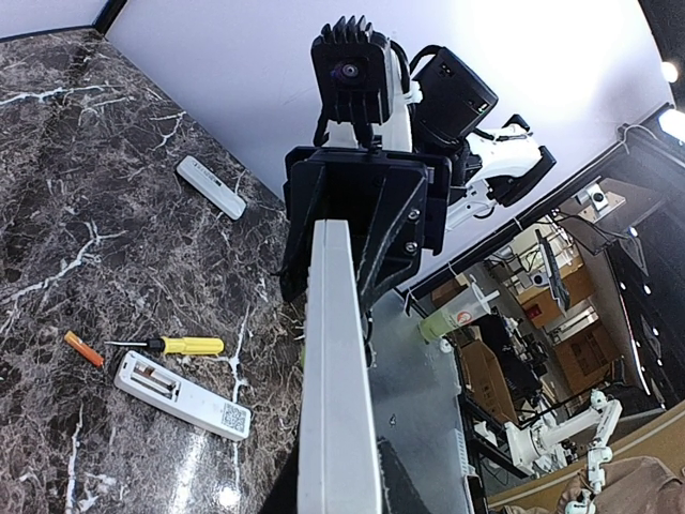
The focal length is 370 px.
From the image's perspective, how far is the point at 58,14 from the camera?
0.44 m

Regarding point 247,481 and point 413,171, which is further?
point 247,481

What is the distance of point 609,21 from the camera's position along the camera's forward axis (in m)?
0.52

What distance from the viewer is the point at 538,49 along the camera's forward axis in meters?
0.59

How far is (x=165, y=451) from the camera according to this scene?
0.943 ft

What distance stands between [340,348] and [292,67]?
71.1 centimetres

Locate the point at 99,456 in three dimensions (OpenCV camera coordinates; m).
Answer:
(-0.198, 0.167, 0.235)

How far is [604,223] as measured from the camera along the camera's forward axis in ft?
2.28

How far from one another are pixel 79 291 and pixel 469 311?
0.81 m

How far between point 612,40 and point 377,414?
911 millimetres

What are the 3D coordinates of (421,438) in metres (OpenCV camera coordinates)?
(0.167, 0.342, 0.629)

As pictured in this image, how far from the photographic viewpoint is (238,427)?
344 millimetres

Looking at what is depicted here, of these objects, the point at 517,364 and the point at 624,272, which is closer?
the point at 517,364

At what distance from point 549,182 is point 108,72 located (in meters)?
0.96

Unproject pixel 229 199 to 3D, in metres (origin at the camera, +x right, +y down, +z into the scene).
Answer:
(-0.169, -0.095, 0.577)

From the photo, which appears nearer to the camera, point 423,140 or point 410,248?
point 410,248

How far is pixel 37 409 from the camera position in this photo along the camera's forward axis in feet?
0.70

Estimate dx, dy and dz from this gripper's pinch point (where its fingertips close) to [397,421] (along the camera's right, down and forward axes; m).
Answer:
(0.112, 0.236, 0.512)

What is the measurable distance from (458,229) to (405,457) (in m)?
0.53

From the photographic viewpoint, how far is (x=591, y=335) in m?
5.04

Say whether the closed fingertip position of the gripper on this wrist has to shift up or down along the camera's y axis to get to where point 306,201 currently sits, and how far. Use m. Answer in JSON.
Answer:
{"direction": "up", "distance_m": 0.082}

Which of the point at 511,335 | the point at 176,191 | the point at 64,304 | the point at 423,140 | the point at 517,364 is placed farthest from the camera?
the point at 511,335

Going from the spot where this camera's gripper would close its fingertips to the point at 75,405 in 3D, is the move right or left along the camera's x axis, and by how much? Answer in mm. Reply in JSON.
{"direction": "left", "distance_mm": 224}

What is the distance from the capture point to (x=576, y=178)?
0.73 metres

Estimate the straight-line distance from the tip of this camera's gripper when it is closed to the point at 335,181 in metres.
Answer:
0.15

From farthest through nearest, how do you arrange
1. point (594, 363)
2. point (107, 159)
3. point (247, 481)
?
point (594, 363), point (107, 159), point (247, 481)

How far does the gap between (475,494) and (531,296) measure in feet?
16.47
